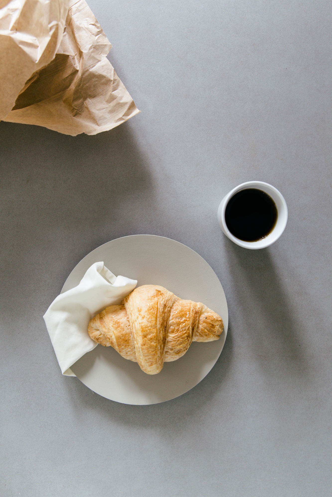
| width across the white round plate | 8.0 inches. |
| true length of the croissant @ (x=154, y=326) | 5.9 inches. |
| Distance (the white round plate @ (x=179, y=282), the croissant @ (x=154, y=326)) | 2.8 inches. |
| width (the white cloth napkin @ (x=81, y=313)) | 2.9 inches. |
| the white ceramic cup @ (x=279, y=220) span across | 3.2 inches. |
| the croissant @ (x=154, y=326) span across | 3.9 inches. |
